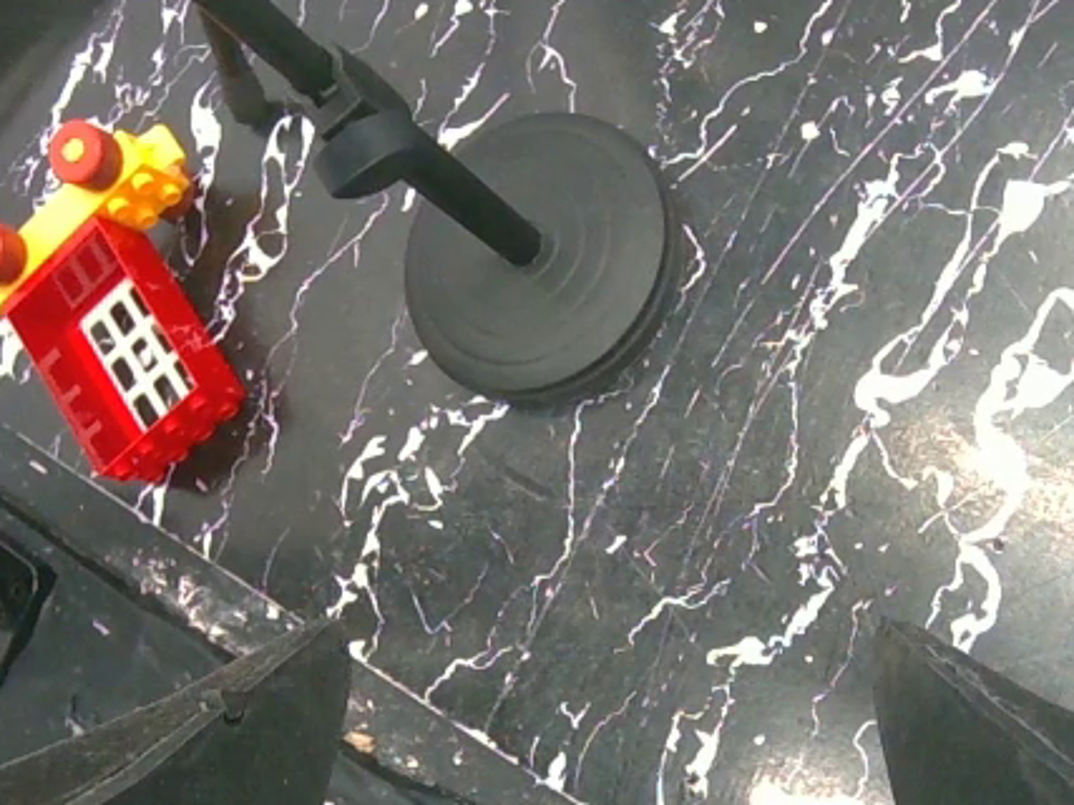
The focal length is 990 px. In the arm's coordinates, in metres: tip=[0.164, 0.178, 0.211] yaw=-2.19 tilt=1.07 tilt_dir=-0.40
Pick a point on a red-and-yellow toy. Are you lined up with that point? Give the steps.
Red-and-yellow toy: at (139, 378)
Spot straight below the gripper: (831, 663)
Offset right in the picture ≈ -0.310 m
Offset up in the picture ≈ 0.130 m
Picture right, in the arm's axes = (cos(yaw), sin(yaw)) = (cos(-2.19), sin(-2.19)) = (-0.580, -0.814)
Picture up, in the arm's axes = (-sin(yaw), cos(yaw)) = (0.814, -0.580)
Move = offset right * picture right + offset up * picture up = -0.310 * (-0.580, -0.814) + 0.130 * (0.814, -0.580) = (0.286, 0.177) m
Target = tip + move = (0.164, 0.178) + (0.286, 0.177) = (0.450, 0.355) m
Distance to move = sqrt(0.286^2 + 0.177^2) = 0.336 m
Lined up (within 0.02 m)? 0.336 >= 0.02, so no
